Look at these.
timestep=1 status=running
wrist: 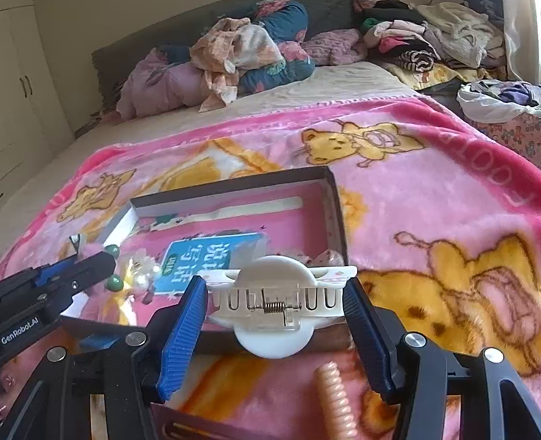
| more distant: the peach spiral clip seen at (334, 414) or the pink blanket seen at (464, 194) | the pink blanket |
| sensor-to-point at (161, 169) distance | 23 inches |
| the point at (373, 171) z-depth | 15 inches |
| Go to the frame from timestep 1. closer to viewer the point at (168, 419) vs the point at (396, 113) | the point at (168, 419) |
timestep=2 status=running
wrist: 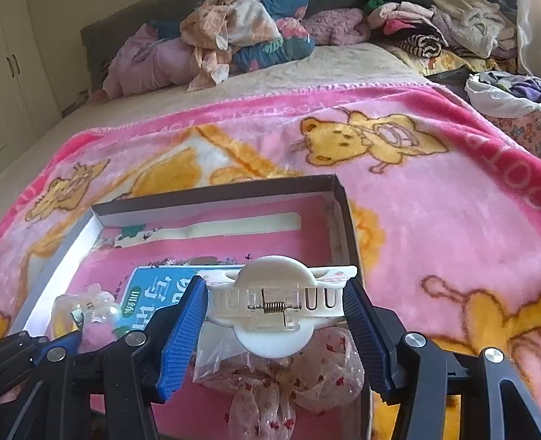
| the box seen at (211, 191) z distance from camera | 12 inches |
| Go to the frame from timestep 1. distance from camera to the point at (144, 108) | 53 inches |
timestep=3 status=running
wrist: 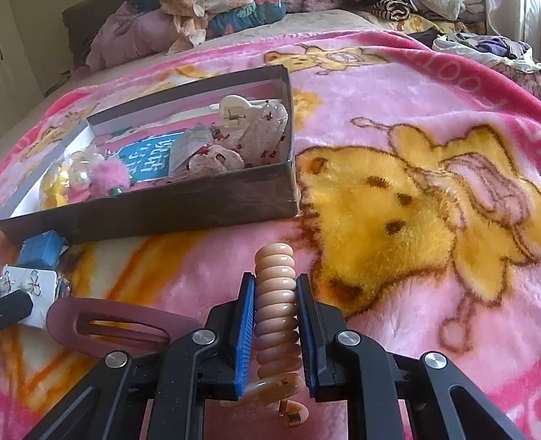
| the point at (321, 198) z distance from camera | 7 inches |
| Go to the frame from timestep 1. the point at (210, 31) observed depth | 42 inches |
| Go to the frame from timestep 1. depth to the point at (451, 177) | 13 inches |
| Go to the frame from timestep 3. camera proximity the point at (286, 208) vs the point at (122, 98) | the point at (286, 208) |
